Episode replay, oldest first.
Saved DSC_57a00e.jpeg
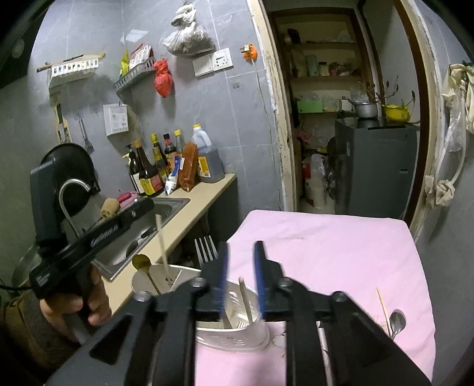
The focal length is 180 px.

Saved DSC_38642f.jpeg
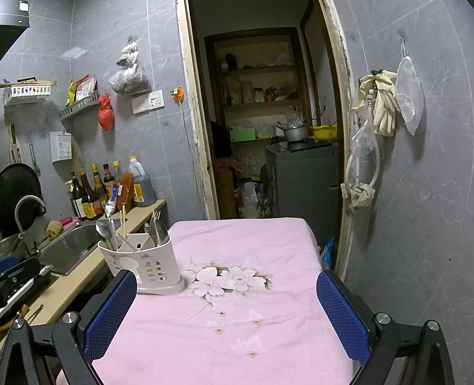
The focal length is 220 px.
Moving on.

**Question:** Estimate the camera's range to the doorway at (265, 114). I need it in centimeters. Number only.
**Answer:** 217.3

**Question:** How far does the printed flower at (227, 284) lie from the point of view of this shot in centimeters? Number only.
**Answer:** 44.5

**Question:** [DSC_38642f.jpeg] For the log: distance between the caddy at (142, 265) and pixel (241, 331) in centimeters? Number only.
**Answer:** 23.7

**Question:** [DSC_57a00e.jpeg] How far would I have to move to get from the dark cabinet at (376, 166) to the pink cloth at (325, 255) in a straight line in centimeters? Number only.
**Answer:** 88.8

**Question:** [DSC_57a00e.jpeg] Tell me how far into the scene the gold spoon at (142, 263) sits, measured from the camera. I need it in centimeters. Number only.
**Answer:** 22.5

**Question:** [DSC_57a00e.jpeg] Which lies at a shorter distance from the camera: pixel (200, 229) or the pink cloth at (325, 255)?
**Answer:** pink cloth at (325, 255)

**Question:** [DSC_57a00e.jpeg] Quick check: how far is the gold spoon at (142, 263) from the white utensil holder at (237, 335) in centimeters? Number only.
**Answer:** 16.2

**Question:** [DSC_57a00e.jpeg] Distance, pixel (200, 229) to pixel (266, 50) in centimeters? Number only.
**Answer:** 86.4

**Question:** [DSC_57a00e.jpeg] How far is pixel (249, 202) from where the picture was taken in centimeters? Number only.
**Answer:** 88.2

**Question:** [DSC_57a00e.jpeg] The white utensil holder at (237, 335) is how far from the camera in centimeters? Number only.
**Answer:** 15.8

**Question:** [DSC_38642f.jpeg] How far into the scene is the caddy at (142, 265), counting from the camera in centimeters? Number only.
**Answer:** 39.4

